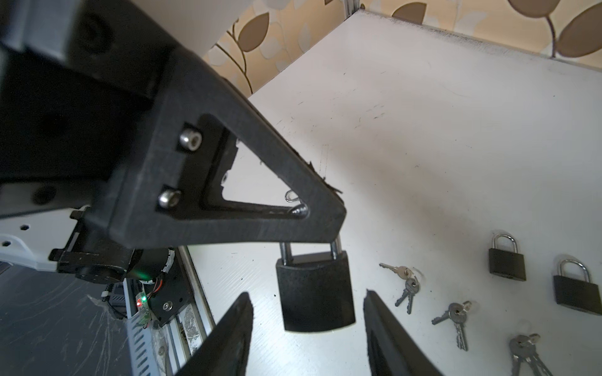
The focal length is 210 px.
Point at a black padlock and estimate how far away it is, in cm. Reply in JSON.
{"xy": [314, 286], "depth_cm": 8.7}
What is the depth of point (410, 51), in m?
0.488
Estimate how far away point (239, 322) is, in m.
0.076
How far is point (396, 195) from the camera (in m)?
0.337
